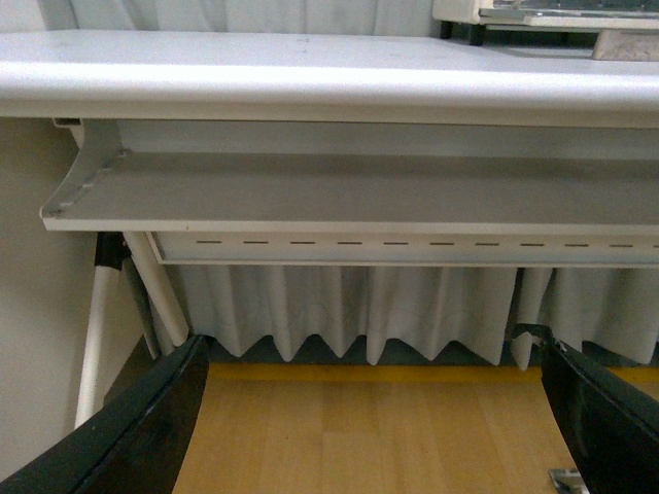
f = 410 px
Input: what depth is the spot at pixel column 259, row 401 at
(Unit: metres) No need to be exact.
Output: 0.86 metres.
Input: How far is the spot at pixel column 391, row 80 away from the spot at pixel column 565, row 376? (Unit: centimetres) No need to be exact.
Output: Straight line: 23 centimetres.
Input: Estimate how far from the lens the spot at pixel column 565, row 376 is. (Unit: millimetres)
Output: It's roughly 89 millimetres from the lens.
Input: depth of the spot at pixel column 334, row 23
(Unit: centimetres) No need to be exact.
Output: Approximately 70 centimetres.
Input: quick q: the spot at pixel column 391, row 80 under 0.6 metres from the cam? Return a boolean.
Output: true
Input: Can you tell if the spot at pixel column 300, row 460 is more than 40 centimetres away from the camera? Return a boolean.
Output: true
